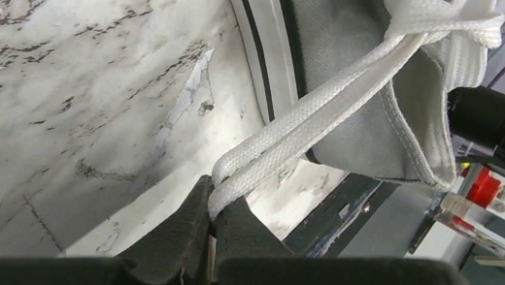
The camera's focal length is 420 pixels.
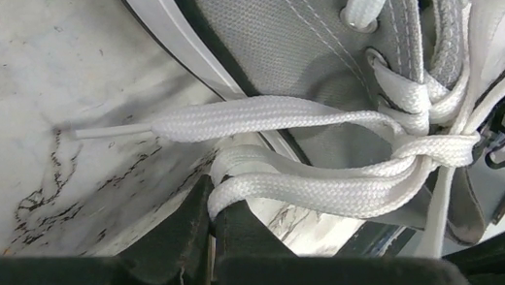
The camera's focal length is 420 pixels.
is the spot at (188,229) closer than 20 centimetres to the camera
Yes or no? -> yes
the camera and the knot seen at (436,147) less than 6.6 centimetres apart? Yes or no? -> no
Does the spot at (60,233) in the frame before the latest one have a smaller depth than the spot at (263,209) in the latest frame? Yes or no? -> yes
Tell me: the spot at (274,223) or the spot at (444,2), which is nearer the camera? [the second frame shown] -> spot at (444,2)
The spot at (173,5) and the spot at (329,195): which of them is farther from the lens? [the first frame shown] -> spot at (329,195)
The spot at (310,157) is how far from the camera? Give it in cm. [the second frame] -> 14.5
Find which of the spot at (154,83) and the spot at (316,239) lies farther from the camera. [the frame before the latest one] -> spot at (316,239)
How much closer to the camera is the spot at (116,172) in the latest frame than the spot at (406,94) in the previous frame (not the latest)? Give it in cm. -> 3.3
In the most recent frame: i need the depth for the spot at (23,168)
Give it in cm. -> 10.5
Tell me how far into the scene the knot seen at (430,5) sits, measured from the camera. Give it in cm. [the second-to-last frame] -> 11.2
